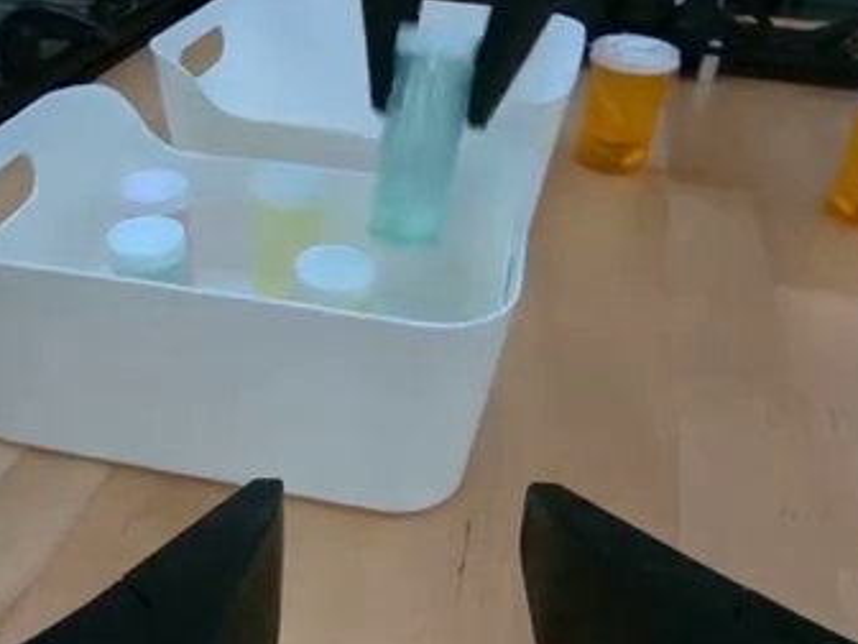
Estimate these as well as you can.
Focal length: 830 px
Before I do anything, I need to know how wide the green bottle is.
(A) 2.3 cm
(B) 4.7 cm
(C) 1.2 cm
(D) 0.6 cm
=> A
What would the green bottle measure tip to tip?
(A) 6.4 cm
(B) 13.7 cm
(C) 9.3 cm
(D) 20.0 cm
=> A
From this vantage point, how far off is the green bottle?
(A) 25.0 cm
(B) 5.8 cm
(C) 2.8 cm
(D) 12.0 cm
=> A
